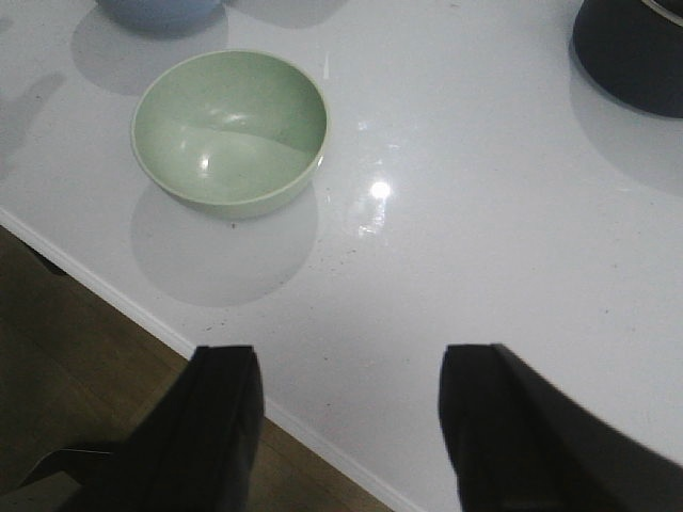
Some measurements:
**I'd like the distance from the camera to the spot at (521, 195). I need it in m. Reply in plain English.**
Approximately 0.41 m.

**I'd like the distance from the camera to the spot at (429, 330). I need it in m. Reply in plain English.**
Approximately 0.36 m.

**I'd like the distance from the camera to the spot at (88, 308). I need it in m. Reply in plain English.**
Approximately 1.10 m.

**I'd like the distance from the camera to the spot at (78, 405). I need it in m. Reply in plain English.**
Approximately 1.02 m.

